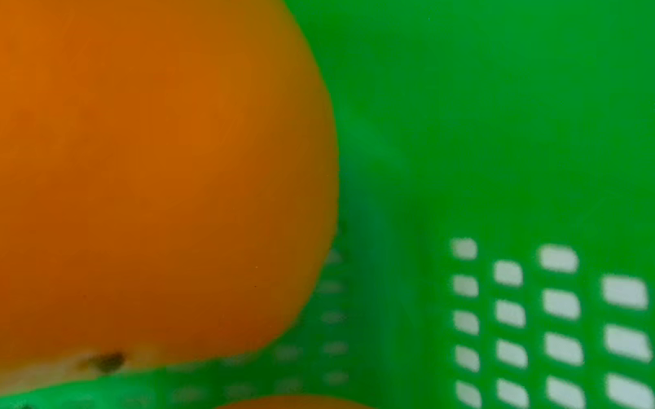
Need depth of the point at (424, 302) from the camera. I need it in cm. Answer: Looks like 13.2 centimetres.
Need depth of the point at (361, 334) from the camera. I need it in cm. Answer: Looks like 13.0 centimetres.
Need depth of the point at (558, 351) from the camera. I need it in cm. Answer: Looks like 10.3 centimetres.
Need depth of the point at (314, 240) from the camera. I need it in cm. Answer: Looks like 8.0 centimetres.
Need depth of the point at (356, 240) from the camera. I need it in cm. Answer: Looks like 12.9 centimetres.
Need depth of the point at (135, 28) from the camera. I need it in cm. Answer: Looks like 6.2 centimetres.
